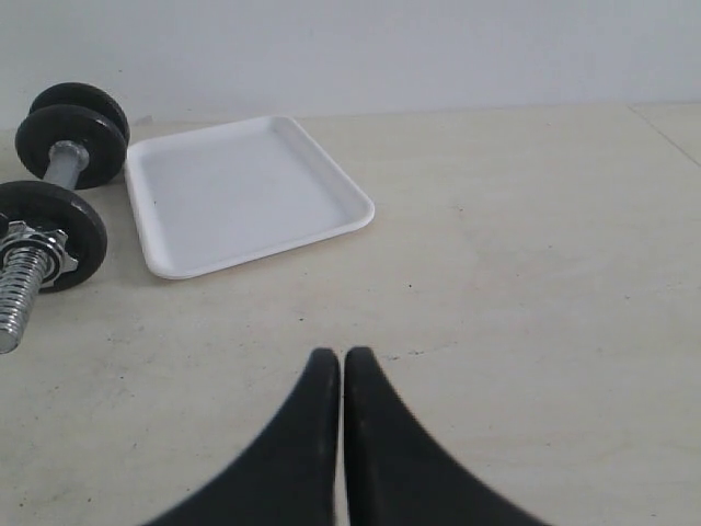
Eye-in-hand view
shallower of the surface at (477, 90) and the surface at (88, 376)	The surface at (88, 376)
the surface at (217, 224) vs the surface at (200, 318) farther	The surface at (217, 224)
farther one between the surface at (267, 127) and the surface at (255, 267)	The surface at (267, 127)
